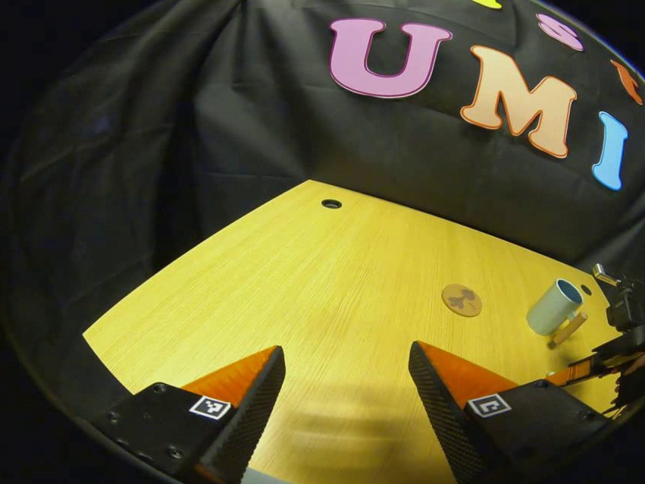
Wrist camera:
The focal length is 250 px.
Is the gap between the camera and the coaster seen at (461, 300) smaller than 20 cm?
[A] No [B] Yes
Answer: A
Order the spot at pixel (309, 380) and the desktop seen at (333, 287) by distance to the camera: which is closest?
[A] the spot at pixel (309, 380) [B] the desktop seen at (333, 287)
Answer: A
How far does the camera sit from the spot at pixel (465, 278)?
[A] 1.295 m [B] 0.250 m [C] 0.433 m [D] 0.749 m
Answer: C
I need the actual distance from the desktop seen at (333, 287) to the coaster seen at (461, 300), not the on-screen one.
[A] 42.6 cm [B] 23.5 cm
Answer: B
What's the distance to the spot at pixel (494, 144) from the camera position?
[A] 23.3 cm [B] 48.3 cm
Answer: B
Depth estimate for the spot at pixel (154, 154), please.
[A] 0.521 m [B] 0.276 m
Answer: A
